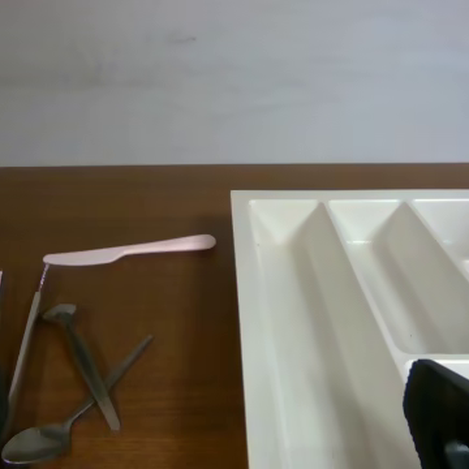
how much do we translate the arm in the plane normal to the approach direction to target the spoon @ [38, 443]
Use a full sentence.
The gripper is lined up with the spoon @ [38, 443] once it moves 10.5 cm to the left and 15.7 cm down.
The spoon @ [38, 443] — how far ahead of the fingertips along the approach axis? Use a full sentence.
Moving straight along its axis, the tool tip reaches the level of the spoon @ [38, 443] after 10.5 cm.
